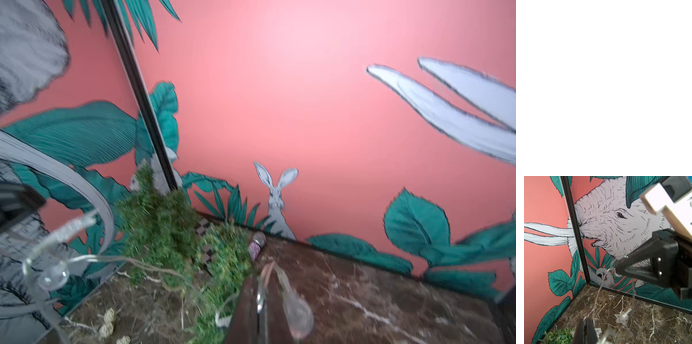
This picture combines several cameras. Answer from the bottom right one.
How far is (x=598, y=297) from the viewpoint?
0.854m

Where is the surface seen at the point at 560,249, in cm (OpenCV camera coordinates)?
(-30.6, -6.1, 74.2)

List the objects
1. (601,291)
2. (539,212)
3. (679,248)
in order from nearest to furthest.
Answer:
(679,248), (539,212), (601,291)

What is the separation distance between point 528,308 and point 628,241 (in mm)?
633

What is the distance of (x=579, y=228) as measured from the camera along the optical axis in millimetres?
834

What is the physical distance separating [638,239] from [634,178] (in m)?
0.272

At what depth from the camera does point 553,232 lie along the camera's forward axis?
68.4cm

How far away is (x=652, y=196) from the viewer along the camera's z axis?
0.161m

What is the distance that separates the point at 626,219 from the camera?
66.8cm

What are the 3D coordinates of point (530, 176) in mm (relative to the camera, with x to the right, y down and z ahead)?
(-374, -378, 523)

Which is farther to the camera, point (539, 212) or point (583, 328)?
point (539, 212)

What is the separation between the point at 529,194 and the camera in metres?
0.531

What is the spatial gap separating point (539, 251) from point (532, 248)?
43mm

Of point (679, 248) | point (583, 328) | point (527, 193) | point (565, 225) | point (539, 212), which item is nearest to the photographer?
point (583, 328)

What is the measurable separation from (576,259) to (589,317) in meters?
0.376

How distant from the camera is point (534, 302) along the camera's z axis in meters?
0.615

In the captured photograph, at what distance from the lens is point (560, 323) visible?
70.8cm

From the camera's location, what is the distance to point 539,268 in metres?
0.627

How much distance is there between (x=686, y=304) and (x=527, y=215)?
941 mm

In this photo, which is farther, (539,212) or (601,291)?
(601,291)

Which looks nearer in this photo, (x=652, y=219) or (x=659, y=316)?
(x=652, y=219)

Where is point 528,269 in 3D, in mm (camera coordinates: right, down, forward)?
(-404, 46, 567)

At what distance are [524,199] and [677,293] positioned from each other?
66.2 centimetres
